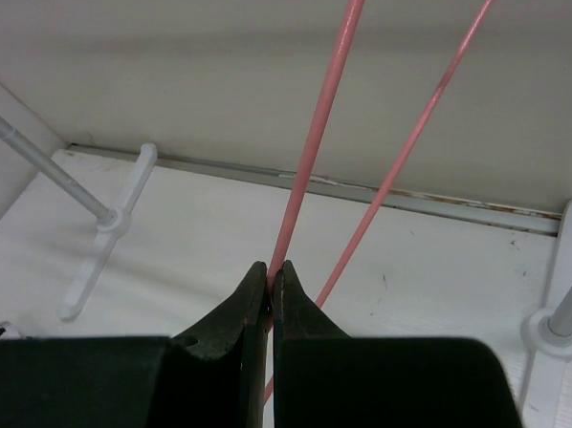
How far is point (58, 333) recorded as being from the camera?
0.621 metres

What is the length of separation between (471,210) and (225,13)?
1.408 ft

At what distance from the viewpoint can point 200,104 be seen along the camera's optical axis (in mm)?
619

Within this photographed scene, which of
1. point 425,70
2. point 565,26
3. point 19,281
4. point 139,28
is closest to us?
point 565,26

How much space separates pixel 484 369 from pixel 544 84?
1.473 ft

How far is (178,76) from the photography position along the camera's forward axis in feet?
1.905

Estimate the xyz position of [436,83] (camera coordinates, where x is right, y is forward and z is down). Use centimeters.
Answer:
(16.9, 42.4, -14.7)

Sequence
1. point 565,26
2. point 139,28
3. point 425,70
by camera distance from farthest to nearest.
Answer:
1. point 139,28
2. point 425,70
3. point 565,26

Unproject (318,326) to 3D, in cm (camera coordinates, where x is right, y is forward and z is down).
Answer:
(0.7, 8.3, 2.5)

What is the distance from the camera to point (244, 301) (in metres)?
0.100

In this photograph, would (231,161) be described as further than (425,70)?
Yes

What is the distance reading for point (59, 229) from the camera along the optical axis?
758mm

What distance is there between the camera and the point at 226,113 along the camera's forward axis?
24.16 inches

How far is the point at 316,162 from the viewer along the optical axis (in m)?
0.639

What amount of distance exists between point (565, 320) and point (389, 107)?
30.3cm

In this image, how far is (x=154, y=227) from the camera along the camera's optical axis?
2.272ft

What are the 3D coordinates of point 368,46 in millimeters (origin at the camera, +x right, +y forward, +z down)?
(92, 419, -186)

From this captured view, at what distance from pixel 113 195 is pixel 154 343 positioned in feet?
2.668

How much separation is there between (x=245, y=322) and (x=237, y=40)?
468mm

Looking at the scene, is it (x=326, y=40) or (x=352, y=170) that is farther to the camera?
(x=352, y=170)

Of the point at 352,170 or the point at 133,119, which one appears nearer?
the point at 352,170

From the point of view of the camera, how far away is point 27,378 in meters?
0.031

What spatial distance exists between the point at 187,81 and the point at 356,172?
30.1 centimetres
